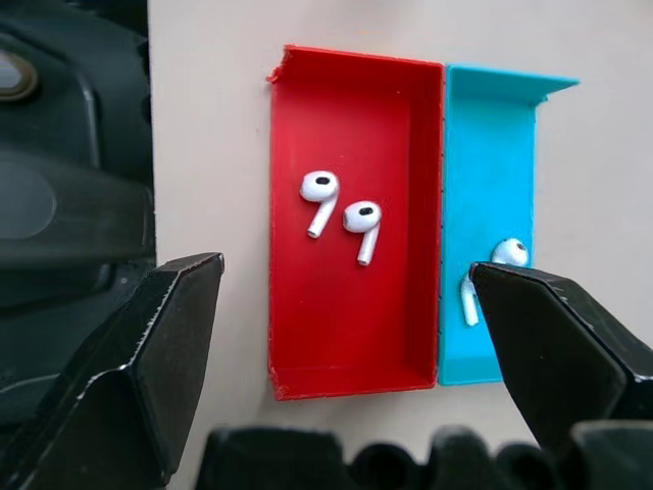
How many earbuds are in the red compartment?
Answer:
There are two earbuds in the red compartment.
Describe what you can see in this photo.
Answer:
A red tray and a blue tray sit side by side on a pale surface, with white wireless earbuds lying inside them. Black gripper fingers reach in from the lower left and lower right. Something black and bulky fills the left edge of the view.
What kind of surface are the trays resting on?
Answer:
They are resting on a plain, pale off-white surface.
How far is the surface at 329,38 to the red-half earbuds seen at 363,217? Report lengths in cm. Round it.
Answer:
About 9cm
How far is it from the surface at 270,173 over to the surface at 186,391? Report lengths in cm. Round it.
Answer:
About 13cm
